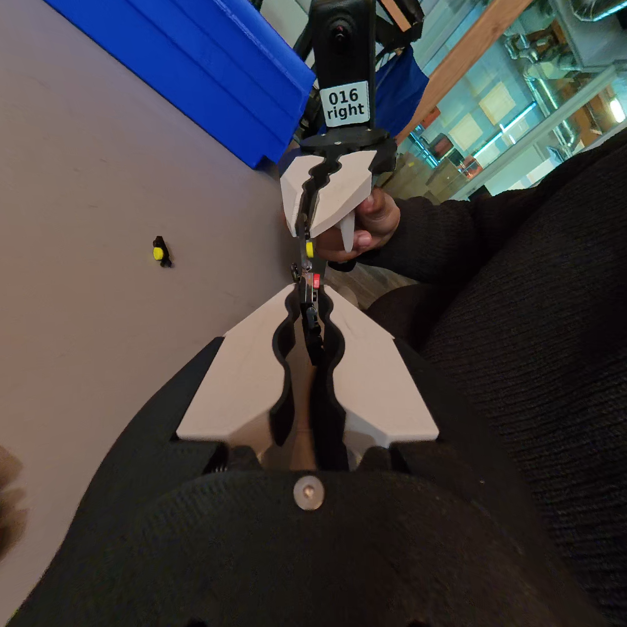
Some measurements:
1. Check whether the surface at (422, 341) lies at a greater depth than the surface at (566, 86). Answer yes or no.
no
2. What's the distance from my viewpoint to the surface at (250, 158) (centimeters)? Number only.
32.1
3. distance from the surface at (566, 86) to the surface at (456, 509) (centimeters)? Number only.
566.0
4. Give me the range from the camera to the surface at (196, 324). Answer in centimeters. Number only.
16.9
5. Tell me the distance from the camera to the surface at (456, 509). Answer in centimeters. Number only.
4.8
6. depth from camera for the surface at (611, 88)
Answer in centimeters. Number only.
273.4
